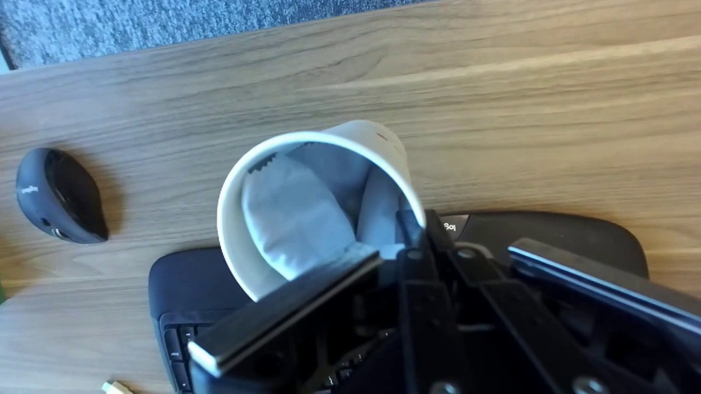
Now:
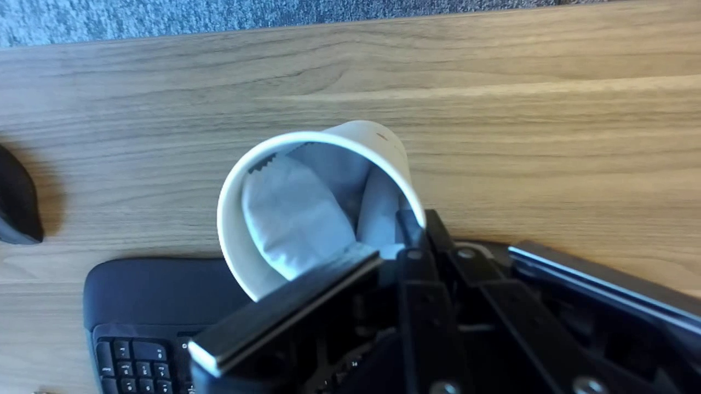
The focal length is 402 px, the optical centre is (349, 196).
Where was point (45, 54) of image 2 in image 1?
[102, 65]
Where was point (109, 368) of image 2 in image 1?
[177, 352]
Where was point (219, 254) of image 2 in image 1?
hidden
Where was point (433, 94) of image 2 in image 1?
[470, 71]
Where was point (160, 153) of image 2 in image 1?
[211, 149]
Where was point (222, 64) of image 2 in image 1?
[265, 60]
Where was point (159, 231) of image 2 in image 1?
[214, 223]
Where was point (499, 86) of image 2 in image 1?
[535, 58]
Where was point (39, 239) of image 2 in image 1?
[105, 238]
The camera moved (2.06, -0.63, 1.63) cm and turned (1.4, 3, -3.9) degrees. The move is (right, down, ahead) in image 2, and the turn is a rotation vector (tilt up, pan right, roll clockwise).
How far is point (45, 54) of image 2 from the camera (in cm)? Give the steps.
Same point in image 1: (102, 65)
Lens distortion: small
Corrected for the turn = (102, 65) rotated by (-1.4, -3, 3.9) degrees = (84, 54)
Disparity in x = 84 − 45 = 39 px
Pixels from centre = 84 − 349 = -265 px
Depth = (focal length × move right − pixels from centre × move ahead) ÷ disparity = (402 × 2.06 − (-265) × 1.63) ÷ 39 = (828.12 − (-431.95)) ÷ 39 = 1260.07 ÷ 39 = 32.3 cm
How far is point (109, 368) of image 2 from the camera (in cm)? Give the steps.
Same point in image 1: (177, 352)
Lens distortion: small
Corrected for the turn = (177, 352) rotated by (-1.4, -3, 3.9) degrees = (139, 354)
Disparity in x = 139 − 109 = 30 px
Pixels from centre = 139 − 349 = -210 px
Depth = (focal length × move right − pixels from centre × move ahead) ÷ disparity = (402 × 2.06 − (-210) × 1.63) ÷ 30 = (828.12 − (-342.3)) ÷ 30 = 1170.42 ÷ 30 = 39.0 cm
